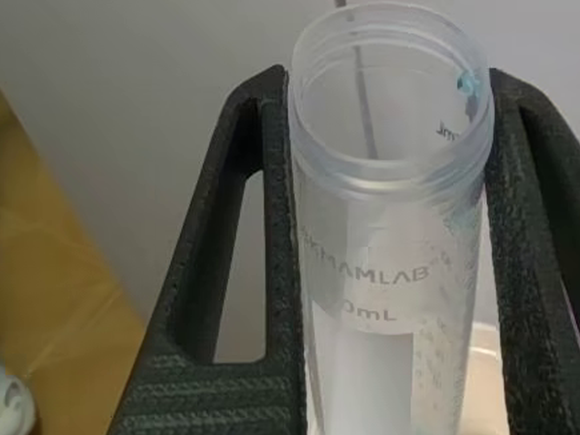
I'm wondering how far the spot at pixel (554,59) is from the spot at pixel (94,416).
(a) 220 centimeters (b) 107 centimeters

(b) 107 centimeters

Find which of the spot at pixel (554,59) and the spot at pixel (94,416) lies farther from the camera.
(a) the spot at pixel (554,59) (b) the spot at pixel (94,416)

(b) the spot at pixel (94,416)

quick q: the spot at pixel (96,154) farther from cam than the spot at pixel (31,290)?
(a) Yes (b) No

(b) No

